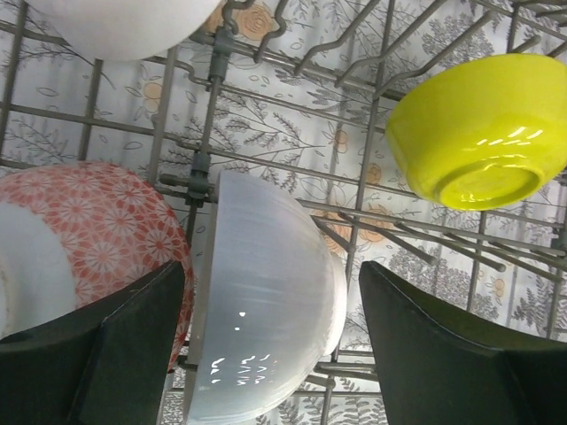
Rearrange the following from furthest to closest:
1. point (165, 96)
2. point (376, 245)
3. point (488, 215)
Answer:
point (488, 215) > point (376, 245) > point (165, 96)

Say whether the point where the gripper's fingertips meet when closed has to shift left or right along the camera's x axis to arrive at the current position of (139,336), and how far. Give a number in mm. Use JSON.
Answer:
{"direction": "left", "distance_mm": 34}

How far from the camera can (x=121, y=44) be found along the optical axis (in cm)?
16.0

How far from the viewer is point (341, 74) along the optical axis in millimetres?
289

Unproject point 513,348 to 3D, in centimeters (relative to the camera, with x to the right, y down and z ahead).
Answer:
(3.7, 2.2, 6.1)

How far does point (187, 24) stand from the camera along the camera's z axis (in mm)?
164

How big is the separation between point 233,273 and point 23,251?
0.072 meters

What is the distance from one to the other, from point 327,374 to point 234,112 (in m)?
0.206

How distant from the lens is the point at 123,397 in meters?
0.088

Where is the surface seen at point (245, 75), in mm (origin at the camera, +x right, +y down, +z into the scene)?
(-27, -97, 269)

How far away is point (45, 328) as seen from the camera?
0.260ft

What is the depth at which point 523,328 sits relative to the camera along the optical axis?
1.165 feet

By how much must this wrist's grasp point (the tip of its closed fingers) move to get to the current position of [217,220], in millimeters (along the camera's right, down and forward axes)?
(-20, -17, -12)

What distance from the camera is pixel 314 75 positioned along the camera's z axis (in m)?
0.282

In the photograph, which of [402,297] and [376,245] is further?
[376,245]

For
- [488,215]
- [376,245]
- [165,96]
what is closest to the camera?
[165,96]

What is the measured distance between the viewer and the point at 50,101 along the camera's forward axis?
23.1 cm

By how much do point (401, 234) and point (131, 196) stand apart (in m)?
0.220

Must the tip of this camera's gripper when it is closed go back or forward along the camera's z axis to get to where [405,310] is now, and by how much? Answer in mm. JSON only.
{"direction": "back", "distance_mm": 53}

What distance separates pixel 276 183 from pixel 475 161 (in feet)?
0.424

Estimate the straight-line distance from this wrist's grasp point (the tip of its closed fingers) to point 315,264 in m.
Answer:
0.017

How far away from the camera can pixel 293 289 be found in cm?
14.3

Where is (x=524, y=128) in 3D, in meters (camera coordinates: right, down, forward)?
(0.125, -0.044, 0.199)

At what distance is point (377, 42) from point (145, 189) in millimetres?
232

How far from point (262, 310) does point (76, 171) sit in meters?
0.096

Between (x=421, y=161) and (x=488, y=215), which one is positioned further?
(x=488, y=215)
